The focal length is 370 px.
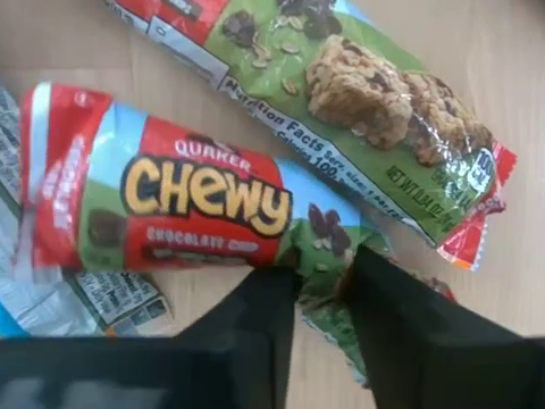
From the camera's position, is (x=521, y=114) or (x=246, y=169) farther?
(x=521, y=114)

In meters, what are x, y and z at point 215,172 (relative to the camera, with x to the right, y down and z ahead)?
(-0.012, -0.007, 0.081)

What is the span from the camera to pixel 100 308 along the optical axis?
10.0 cm

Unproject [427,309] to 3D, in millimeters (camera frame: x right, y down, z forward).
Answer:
(28, 19, 66)

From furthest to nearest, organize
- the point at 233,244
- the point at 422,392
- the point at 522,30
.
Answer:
the point at 522,30
the point at 233,244
the point at 422,392

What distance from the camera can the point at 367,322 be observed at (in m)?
0.084

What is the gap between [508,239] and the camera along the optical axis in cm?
11.9

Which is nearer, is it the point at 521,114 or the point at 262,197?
the point at 262,197

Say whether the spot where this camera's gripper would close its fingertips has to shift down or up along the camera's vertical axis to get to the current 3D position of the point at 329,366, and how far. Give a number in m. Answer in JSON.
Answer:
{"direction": "down", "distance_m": 0.037}

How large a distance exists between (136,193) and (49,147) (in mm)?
20

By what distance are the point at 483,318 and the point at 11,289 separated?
0.102 metres

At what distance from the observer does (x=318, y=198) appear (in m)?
0.089

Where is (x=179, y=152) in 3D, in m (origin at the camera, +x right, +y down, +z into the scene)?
(-0.020, -0.011, 0.080)

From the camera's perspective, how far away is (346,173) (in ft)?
0.306

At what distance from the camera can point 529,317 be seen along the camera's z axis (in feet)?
0.417

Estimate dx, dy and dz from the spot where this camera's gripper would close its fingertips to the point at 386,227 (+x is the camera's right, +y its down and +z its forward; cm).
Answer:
(2.3, -1.1, 0.5)

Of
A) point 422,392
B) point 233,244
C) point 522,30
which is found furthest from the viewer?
point 522,30

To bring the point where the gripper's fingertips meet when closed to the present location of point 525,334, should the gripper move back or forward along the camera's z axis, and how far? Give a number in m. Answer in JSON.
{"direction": "forward", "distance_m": 0.020}

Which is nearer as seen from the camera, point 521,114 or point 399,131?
point 399,131

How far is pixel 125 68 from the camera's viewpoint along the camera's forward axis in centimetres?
9.8

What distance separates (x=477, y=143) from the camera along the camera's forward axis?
0.297 ft

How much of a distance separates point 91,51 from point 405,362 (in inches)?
4.07

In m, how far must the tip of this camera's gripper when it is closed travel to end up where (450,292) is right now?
0.046

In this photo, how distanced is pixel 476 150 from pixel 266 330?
0.068 meters

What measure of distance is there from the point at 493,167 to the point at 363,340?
0.056m

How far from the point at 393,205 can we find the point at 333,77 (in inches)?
1.38

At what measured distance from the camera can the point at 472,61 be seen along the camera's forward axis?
104 millimetres
